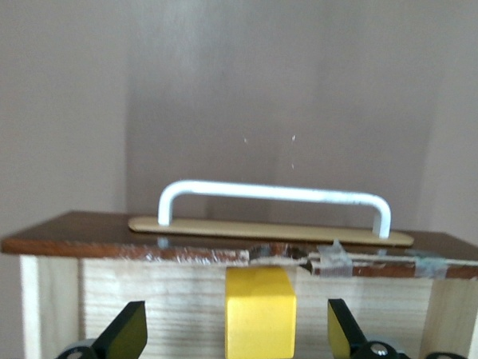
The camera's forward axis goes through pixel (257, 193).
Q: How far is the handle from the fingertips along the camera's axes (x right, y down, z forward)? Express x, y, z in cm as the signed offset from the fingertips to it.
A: (-3.6, -6.4, 4.3)
